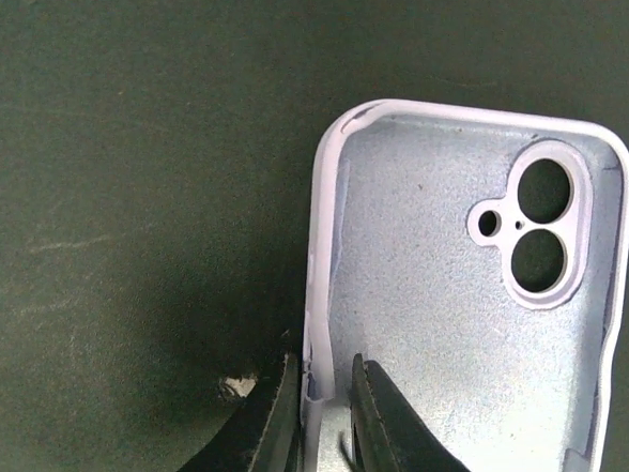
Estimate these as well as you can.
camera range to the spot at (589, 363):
0.111 meters
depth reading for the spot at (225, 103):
0.090 meters
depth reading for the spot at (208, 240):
0.092 meters
